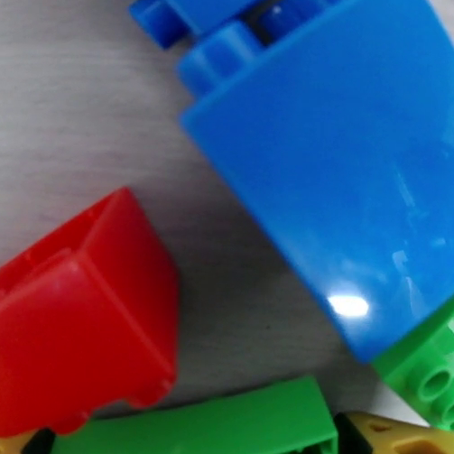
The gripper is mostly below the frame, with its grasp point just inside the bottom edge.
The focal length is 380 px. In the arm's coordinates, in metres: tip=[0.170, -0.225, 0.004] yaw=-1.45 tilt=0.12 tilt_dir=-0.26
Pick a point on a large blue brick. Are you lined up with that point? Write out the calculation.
Large blue brick: pixel (353, 172)
Where the gripper would land: (193, 444)
Gap right in the picture: about 0.013 m
Gap up in the picture: about 0.072 m
Picture right, in the arm's axes = (cos(yaw), sin(yaw)) = (cos(-1.45), sin(-1.45)) = (0.121, -0.993)
Picture up, in the arm's axes = (-sin(yaw), cos(yaw)) = (0.993, 0.121)
Move = gap right * picture right + gap up * picture up = 0.013 * (0.121, -0.993) + 0.072 * (0.993, 0.121) = (0.073, -0.004) m
Target = tip + move = (0.170, -0.225) + (0.073, -0.004) = (0.243, -0.229) m
Length of the move = sqrt(0.073^2 + (-0.004)^2) = 0.073 m
Lined up (within 0.02 m)? 0.073 >= 0.02, so no
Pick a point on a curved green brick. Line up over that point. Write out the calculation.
Curved green brick: pixel (199, 434)
Where the gripper would land: (193, 444)
Gap right in the picture: about 0.000 m
Gap up in the picture: about 0.016 m
Picture right, in the arm's axes = (cos(yaw), sin(yaw)) = (cos(-1.45), sin(-1.45)) = (0.121, -0.993)
Picture up, in the arm's axes = (-sin(yaw), cos(yaw)) = (0.993, 0.121)
Move = gap right * picture right + gap up * picture up = 0.000 * (0.121, -0.993) + 0.016 * (0.993, 0.121) = (0.016, 0.002) m
Target = tip + move = (0.170, -0.225) + (0.016, 0.002) = (0.186, -0.223) m
Length of the move = sqrt(0.016^2 + 0.002^2) = 0.016 m
Lined up already (within 0.02 m)? 0.016 < 0.02, so yes
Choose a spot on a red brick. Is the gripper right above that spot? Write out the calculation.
Red brick: pixel (54, 345)
Where the gripper would land: (193, 444)
Gap right in the picture: about -0.020 m
Gap up in the picture: about 0.052 m
Picture right, in the arm's axes = (cos(yaw), sin(yaw)) = (cos(-1.45), sin(-1.45)) = (0.121, -0.993)
Picture up, in the arm's axes = (-sin(yaw), cos(yaw)) = (0.993, 0.121)
Move = gap right * picture right + gap up * picture up = -0.020 * (0.121, -0.993) + 0.052 * (0.993, 0.121) = (0.049, 0.026) m
Target = tip + move = (0.170, -0.225) + (0.049, 0.026) = (0.219, -0.199) m
Length of the move = sqrt(0.049^2 + 0.026^2) = 0.055 m
Lined up (within 0.02 m)? 0.055 >= 0.02, so no
